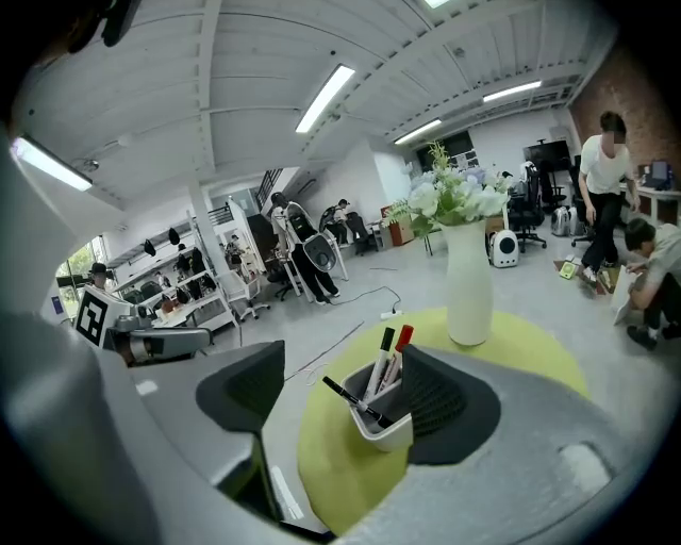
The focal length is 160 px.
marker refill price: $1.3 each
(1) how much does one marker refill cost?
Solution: one marker refill costs $1.3.
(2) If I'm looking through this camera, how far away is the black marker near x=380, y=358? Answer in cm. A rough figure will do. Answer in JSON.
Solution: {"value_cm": 23}
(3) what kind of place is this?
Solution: an open office or workshop space
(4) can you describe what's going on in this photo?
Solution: a gripper is reaching over a round yellow-green table that has a small white holder of markers and a vase of pale flowers on it. behind it is a big open workspace with desks, office chairs and several people, some standing and one crouching on the right. long ceiling lights brighten the room.
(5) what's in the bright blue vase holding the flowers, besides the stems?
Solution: the vase is actually white, not bright blue, and you can't see inside it.
